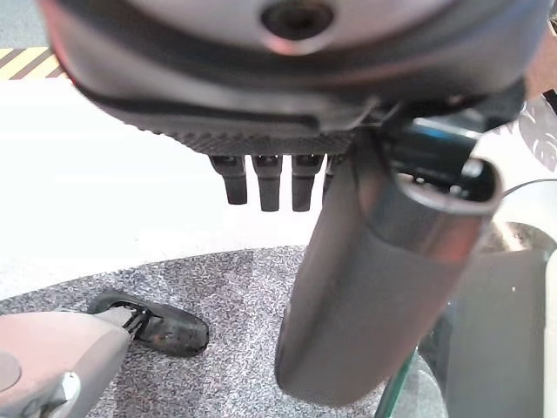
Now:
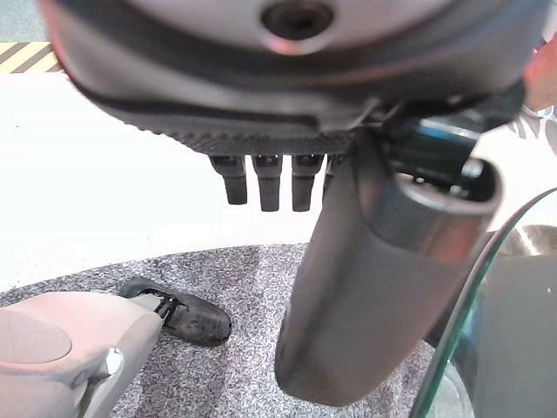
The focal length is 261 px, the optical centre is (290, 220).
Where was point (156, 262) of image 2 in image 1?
[128, 273]
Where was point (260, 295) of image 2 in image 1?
[240, 302]
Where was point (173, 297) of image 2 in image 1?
[146, 309]
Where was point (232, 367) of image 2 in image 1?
[211, 377]
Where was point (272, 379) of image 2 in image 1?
[254, 385]
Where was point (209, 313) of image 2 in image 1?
[185, 323]
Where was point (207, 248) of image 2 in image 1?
[184, 256]
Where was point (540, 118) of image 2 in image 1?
hidden
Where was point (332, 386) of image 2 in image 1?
on the gripper
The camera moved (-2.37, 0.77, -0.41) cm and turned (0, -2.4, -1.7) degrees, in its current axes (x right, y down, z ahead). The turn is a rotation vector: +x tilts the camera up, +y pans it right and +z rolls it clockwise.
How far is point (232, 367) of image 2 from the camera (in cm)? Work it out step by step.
Same point in image 1: (211, 377)
Lens distortion: small
Corrected for the turn = (211, 377) rotated by (0, 2.4, 1.7) degrees = (218, 373)
Shift in x = 218 − 232 = -14 px
Pixels from centre = 218 − 290 = -72 px
Depth = (focal length × move right − pixels from centre × move ahead) / shift = (261 × (-2.37) − (-72) × (-0.41)) / (-14) = (-618.57 − 29.52) / (-14) = -648.09 / (-14) = 46.3 cm
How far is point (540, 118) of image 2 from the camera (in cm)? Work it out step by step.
Same point in image 1: hidden, so can't triangulate
Depth ≈ 94.2 cm
